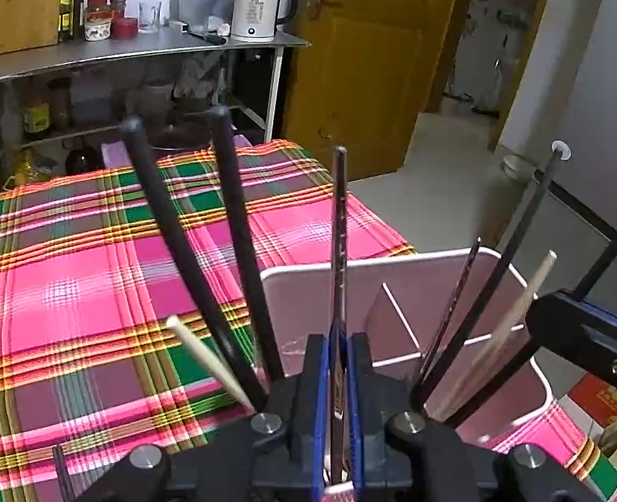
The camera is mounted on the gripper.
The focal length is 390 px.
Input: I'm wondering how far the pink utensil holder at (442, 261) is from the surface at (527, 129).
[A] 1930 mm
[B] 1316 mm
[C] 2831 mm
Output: C
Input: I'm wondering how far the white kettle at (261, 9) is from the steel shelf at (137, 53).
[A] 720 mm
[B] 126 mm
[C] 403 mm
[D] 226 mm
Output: C
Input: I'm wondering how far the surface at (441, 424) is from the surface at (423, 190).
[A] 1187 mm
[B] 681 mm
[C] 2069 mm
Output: C
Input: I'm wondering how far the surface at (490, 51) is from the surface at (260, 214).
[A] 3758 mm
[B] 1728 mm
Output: A
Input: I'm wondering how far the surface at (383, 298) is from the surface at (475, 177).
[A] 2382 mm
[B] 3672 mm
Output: A
